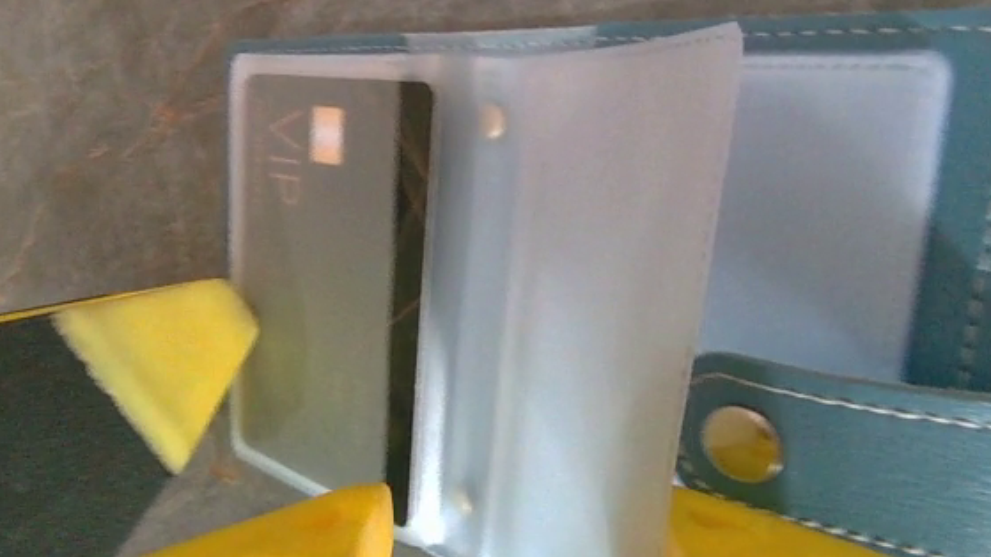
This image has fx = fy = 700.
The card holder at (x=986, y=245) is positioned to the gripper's right.
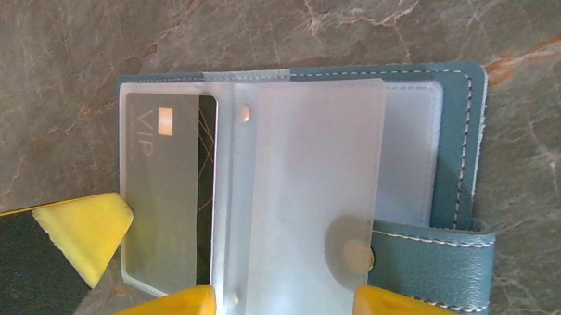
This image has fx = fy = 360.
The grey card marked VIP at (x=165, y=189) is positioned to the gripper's left.
